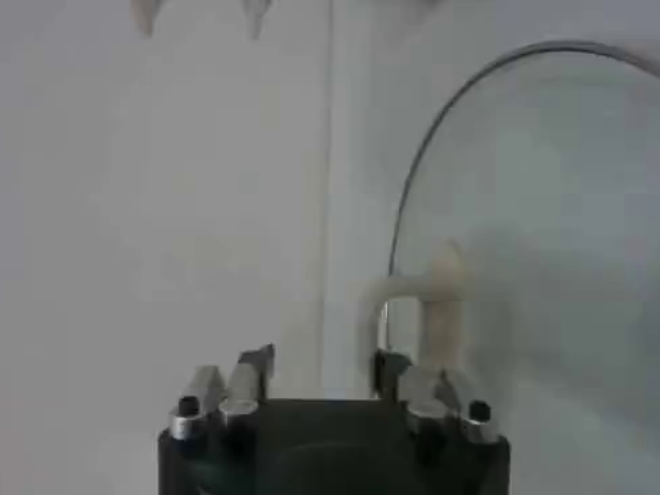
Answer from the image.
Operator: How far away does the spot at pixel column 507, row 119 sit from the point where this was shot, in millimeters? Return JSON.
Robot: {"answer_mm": 237}
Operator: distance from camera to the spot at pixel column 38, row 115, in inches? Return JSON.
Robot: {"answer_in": 20.3}
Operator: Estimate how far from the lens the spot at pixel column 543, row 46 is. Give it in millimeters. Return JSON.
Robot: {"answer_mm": 214}
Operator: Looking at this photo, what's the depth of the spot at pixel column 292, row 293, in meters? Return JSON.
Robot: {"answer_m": 0.594}
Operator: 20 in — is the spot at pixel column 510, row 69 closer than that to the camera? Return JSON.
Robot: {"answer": true}
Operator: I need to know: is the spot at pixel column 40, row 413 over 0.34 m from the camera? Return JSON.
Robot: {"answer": true}
